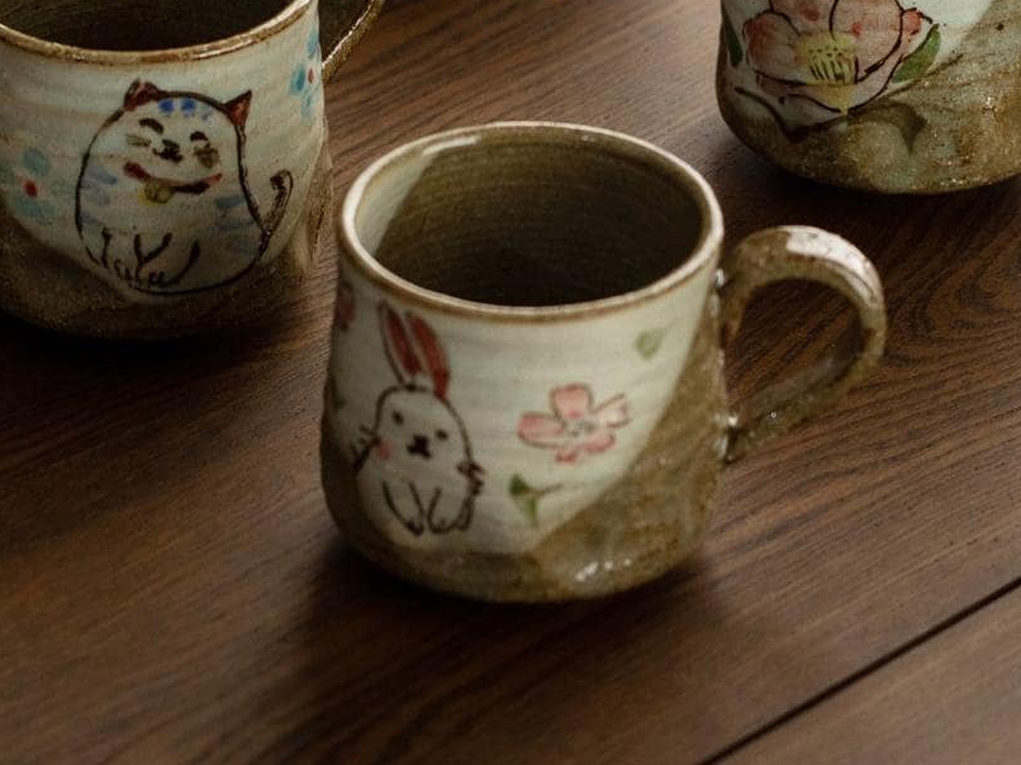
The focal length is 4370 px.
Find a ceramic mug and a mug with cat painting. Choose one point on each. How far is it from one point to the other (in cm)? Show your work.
Ceramic mug: at (552, 357), depth: about 89.4 cm
Mug with cat painting: at (150, 101), depth: about 96.4 cm
Gap in the image plane: about 10.2 cm
Depth gap = 96.4 - 89.4 = 7.0 cm
Distance = sqrt(gap in the image plane^2 + depth gap^2) = sqrt(10.2^2 + 7.0^2) = 12.4 cm
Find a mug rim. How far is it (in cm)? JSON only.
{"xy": [541, 134], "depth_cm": 95.5}
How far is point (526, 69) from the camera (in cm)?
112.6
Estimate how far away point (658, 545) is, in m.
0.930
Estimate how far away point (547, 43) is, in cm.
113.8
